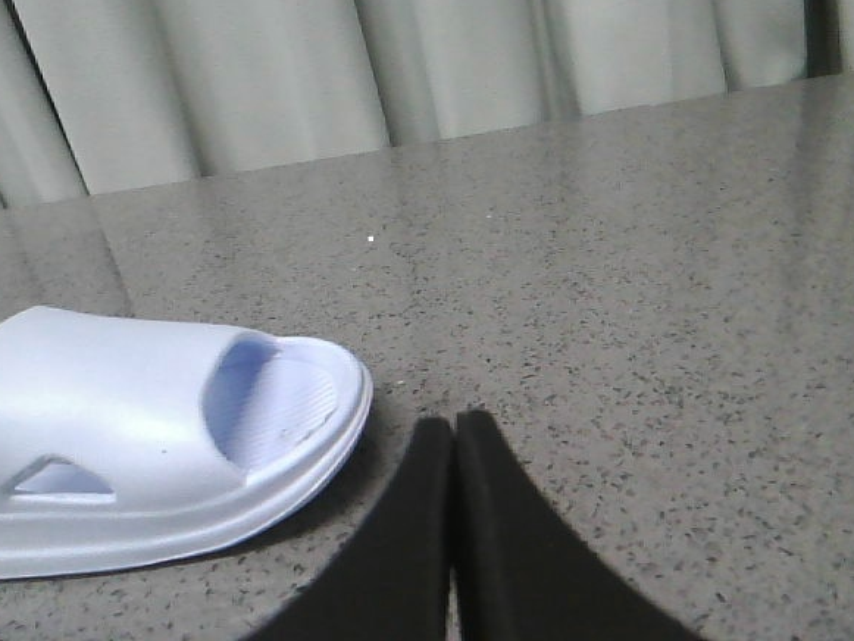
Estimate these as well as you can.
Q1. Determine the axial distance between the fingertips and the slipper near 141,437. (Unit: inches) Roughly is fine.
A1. 3 inches

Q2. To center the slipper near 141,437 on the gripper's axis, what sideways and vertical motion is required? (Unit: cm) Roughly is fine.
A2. Left by 9 centimetres / down by 5 centimetres

